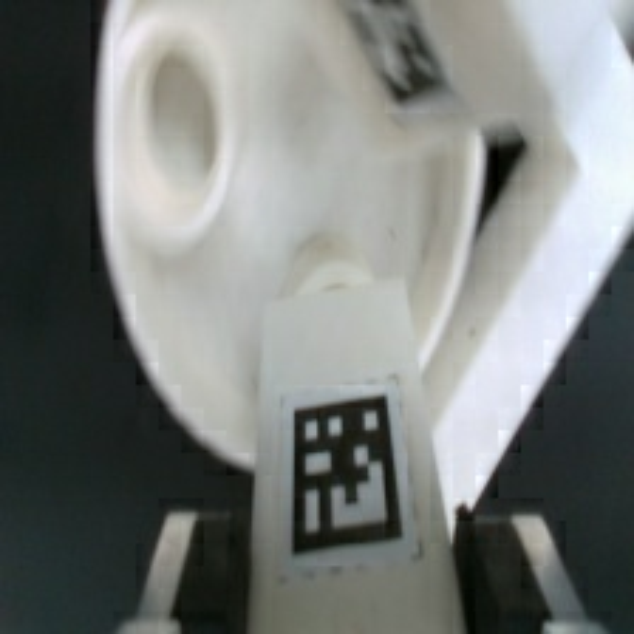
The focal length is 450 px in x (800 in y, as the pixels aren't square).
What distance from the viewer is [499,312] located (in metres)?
0.130

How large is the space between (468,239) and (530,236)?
1.9 centimetres

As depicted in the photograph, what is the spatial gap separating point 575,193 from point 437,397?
5.0 centimetres

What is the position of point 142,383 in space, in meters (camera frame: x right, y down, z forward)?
(-0.062, 0.014, 0.156)

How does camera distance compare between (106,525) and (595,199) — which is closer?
(595,199)

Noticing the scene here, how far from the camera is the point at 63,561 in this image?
16.5cm

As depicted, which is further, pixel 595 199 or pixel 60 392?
pixel 60 392

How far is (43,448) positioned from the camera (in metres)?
0.158

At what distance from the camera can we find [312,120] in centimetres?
13.9

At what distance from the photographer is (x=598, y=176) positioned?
0.408 ft

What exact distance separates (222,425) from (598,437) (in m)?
0.143

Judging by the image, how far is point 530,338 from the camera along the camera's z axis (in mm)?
132

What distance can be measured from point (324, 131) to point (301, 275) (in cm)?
2.7

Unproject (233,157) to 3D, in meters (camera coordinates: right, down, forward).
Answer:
(-0.027, -0.027, 0.138)

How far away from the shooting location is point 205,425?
13.8 centimetres

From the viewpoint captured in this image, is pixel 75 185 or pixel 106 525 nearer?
pixel 75 185

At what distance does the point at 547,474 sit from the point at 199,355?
0.134m

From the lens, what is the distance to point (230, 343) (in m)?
0.148

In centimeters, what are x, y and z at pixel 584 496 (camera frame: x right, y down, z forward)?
(10.4, 4.1, 17.8)

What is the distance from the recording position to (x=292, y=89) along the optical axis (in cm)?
13.6

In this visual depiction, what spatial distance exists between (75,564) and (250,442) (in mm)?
79
